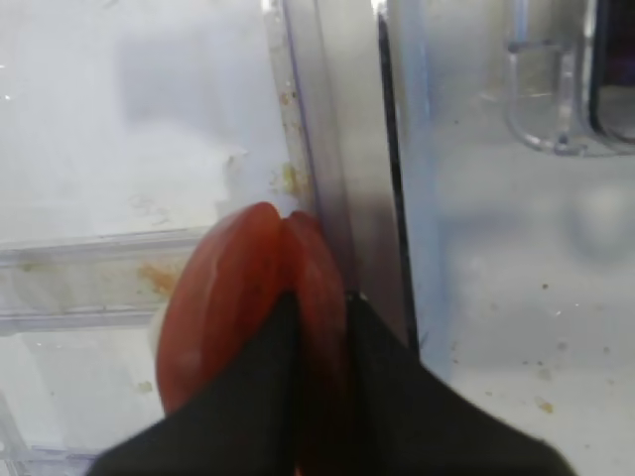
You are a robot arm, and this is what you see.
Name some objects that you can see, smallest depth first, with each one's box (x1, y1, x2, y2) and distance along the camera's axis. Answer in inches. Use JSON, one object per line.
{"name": "clear plastic container", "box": [391, 0, 635, 476], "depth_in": 5.9}
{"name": "clear plastic container", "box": [0, 0, 311, 476], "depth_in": 6.5}

